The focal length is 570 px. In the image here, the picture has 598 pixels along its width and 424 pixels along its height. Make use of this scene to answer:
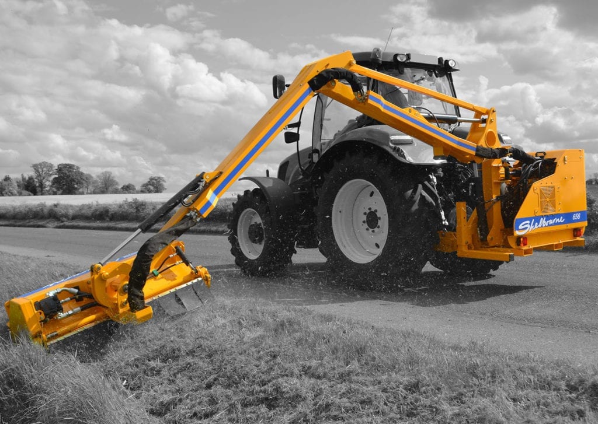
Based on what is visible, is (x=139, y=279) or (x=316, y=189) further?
(x=316, y=189)

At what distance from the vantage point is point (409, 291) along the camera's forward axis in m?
5.71

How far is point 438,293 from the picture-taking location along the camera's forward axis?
5.57 meters

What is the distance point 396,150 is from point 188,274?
2.28 meters

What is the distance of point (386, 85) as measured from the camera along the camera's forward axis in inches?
237

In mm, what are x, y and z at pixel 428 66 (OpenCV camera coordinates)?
(1541, -1731, 6707)

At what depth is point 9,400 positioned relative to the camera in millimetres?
3721

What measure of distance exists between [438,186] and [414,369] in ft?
10.0

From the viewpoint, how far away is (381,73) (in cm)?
612

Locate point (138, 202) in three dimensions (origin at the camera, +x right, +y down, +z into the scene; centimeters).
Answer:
(-557, -32, 1958)

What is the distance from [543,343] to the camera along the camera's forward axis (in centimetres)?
379

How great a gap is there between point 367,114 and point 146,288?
2.75 meters

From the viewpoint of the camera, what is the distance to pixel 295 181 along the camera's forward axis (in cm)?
744

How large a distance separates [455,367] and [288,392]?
0.91m

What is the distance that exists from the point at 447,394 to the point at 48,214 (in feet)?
81.4

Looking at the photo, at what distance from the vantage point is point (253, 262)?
707 cm

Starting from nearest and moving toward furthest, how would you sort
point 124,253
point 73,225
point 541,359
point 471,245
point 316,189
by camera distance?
1. point 541,359
2. point 471,245
3. point 316,189
4. point 124,253
5. point 73,225

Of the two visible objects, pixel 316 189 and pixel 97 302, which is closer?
pixel 97 302

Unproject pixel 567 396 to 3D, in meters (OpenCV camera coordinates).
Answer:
(1.25, 0.86, 2.63)

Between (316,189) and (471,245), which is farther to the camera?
(316,189)

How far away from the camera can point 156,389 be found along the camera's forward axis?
3.46m

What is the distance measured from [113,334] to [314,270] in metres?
3.57

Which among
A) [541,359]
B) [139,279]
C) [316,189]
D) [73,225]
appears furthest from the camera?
[73,225]
